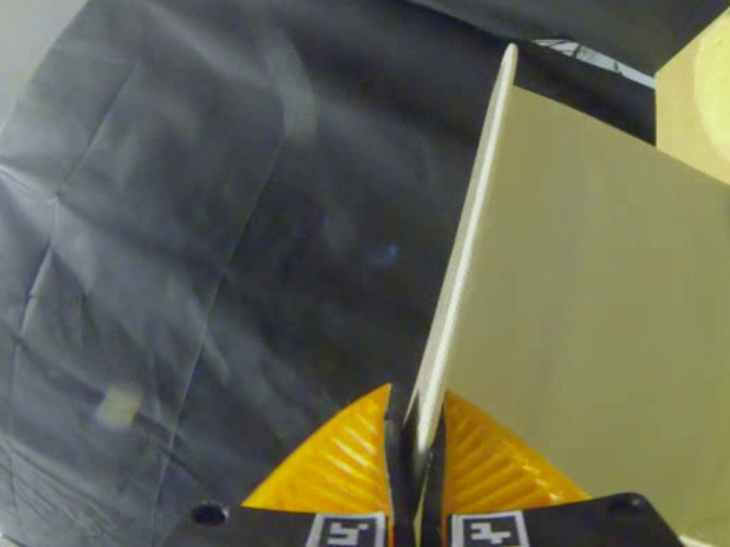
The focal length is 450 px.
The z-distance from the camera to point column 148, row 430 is 70 centimeters.
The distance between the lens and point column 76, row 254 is 75 centimeters.
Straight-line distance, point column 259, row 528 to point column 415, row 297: 65 centimeters.
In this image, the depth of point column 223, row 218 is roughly 75 centimeters.
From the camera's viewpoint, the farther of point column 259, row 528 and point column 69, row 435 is point column 69, row 435.
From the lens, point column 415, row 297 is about 72 centimeters away.
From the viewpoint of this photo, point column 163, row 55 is 80 centimeters away.
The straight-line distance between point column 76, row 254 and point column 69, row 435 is 41 centimeters.
